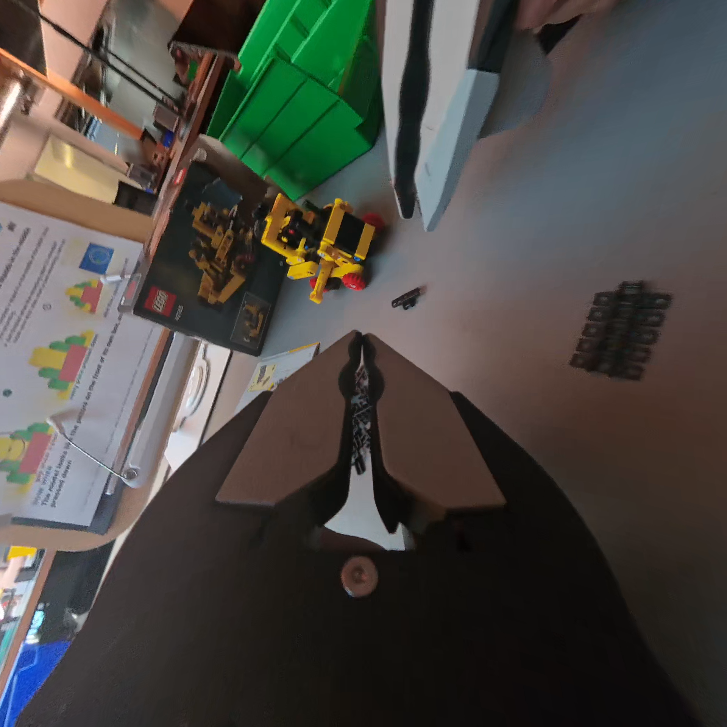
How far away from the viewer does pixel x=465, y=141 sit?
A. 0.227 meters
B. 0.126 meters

B.

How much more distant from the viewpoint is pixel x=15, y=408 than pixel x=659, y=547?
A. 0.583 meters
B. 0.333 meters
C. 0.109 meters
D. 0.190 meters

D.

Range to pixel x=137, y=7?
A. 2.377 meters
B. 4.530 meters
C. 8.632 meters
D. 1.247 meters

B.

